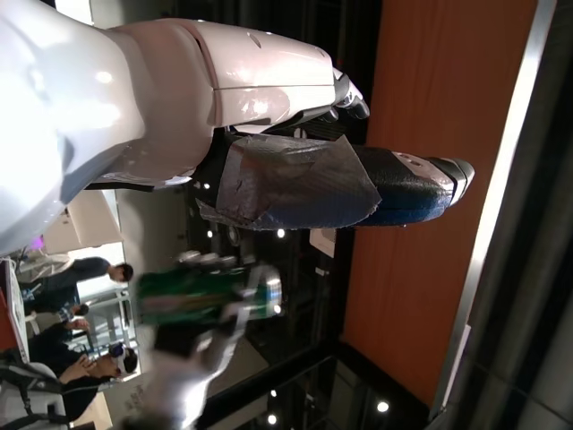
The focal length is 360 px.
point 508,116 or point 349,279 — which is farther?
point 349,279

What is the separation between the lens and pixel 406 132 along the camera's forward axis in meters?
0.60

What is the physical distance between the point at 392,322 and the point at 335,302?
0.16 meters

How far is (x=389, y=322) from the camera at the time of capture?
731mm

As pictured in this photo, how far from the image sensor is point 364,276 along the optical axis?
77.1 centimetres

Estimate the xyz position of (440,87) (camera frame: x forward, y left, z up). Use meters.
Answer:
(0.536, -0.223, 0.195)

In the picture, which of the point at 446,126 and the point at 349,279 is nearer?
the point at 446,126

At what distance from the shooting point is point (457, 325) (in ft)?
1.96

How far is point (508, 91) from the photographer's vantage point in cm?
45.5

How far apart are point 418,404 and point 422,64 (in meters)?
0.62

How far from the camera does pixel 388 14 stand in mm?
593

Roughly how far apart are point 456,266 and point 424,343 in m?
0.18

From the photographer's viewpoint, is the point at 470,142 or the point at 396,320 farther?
the point at 396,320

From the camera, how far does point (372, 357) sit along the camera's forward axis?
31.29 inches

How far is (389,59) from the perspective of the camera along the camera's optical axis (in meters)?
0.60

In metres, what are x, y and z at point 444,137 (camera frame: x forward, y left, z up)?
(0.546, -0.232, 0.120)

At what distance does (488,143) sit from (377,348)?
1.617 ft

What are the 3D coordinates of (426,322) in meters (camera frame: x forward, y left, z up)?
(0.648, -0.242, -0.195)

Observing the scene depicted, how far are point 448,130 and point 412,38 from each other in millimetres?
161

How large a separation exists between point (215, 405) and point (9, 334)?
0.89 metres

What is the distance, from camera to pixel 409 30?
0.56 m
